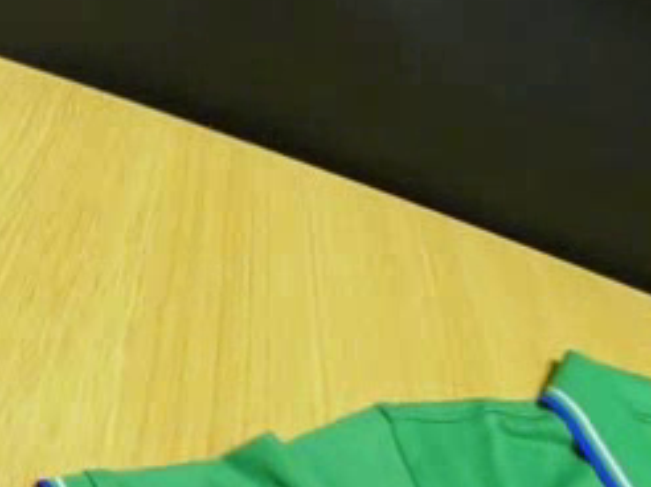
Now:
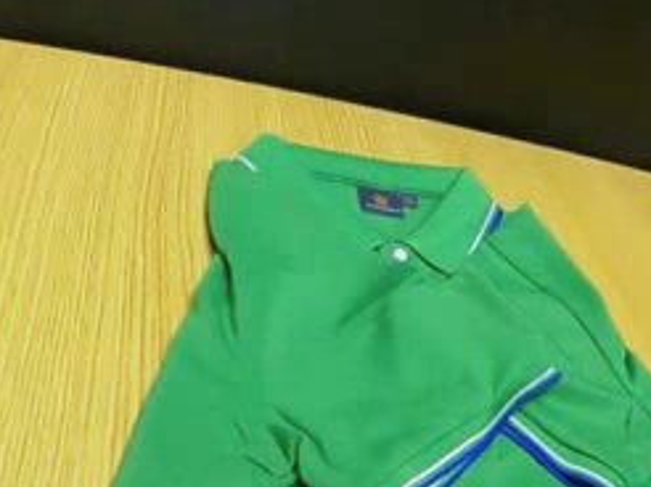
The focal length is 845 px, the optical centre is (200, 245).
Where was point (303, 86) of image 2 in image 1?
[551, 246]
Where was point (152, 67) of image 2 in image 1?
[396, 198]
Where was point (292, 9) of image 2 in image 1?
[587, 157]
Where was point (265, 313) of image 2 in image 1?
out of view
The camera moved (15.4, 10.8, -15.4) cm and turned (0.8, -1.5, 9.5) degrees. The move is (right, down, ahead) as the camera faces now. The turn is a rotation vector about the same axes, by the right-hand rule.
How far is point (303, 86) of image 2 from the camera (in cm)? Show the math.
In image 1: (551, 246)
Lens distortion: too large to triangulate
Depth by eye ≈ 63.3 cm
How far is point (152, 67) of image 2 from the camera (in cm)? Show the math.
In image 1: (396, 198)
Lens distortion: too large to triangulate
Depth by eye ≈ 62.0 cm
